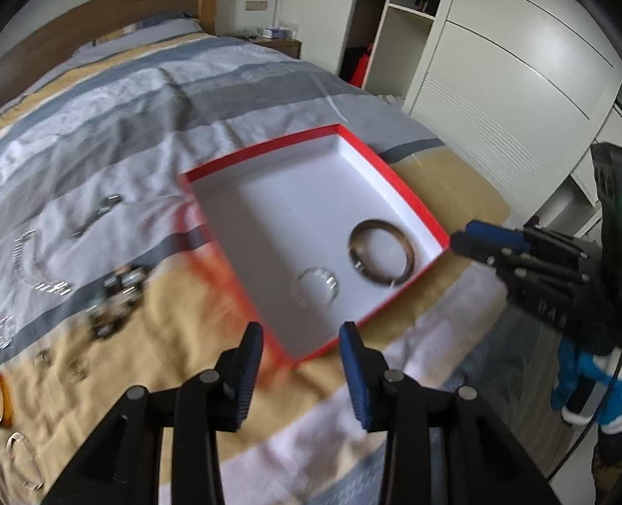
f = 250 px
What is the depth value of the red box @ x=391, y=179?
a. 27.5 centimetres b. 61.5 centimetres c. 41.1 centimetres d. 92.0 centimetres
Answer:
a.
Is the spot at pixel x=374, y=168 further away from the camera than the spot at pixel x=332, y=291?
a. Yes b. No
Answer:
a.
From this vantage point, how far off is the spot at pixel x=357, y=93?
a. 47.5 centimetres b. 24.4 centimetres
Answer:
a.
The spot at pixel x=365, y=407: less than 5 centimetres from camera?
a. Yes b. No
Answer:
b.
